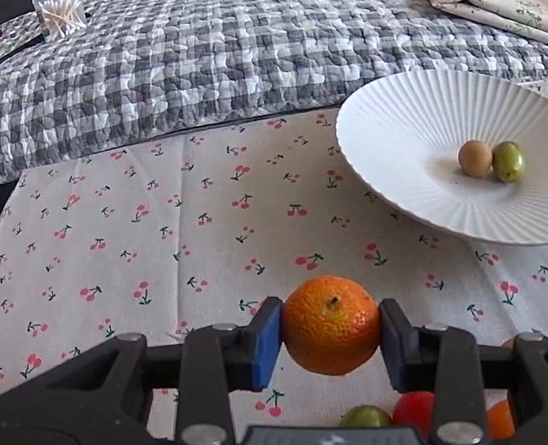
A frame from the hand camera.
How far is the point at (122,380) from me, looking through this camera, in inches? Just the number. 3.2
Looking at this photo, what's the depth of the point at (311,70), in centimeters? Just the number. 40.1
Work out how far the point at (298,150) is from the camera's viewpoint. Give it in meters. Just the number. 0.368
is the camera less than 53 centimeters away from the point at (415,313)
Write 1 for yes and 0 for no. 1
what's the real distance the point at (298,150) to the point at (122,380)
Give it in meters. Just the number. 0.306
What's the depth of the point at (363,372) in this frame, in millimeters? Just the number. 226
